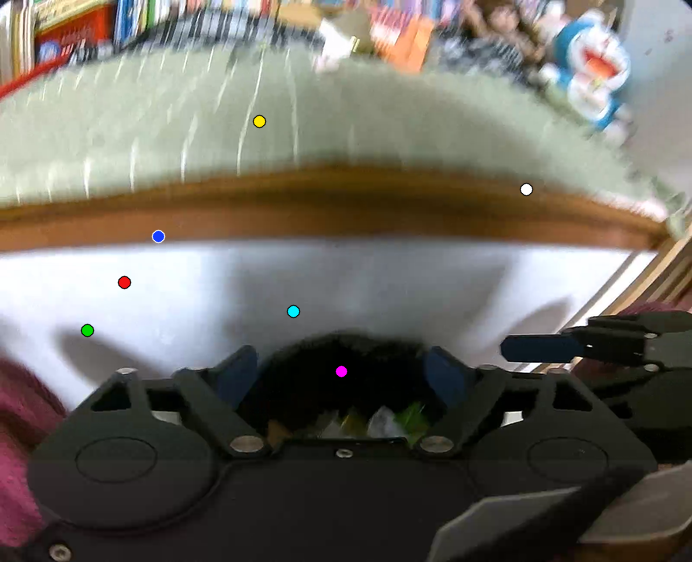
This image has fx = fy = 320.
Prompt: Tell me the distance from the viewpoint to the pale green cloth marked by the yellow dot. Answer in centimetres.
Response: 17.5

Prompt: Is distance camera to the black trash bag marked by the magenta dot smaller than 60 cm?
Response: yep

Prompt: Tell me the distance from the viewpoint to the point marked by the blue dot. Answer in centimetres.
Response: 19.5

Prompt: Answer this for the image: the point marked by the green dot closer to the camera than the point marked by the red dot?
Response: nope

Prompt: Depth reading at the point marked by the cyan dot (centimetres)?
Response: 32.2

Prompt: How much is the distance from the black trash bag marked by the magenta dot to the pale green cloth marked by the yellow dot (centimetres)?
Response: 29.6

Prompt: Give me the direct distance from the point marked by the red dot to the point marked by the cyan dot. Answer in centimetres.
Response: 17.1

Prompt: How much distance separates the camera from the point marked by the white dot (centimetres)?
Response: 19.8

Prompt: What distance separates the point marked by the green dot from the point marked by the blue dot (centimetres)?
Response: 22.4

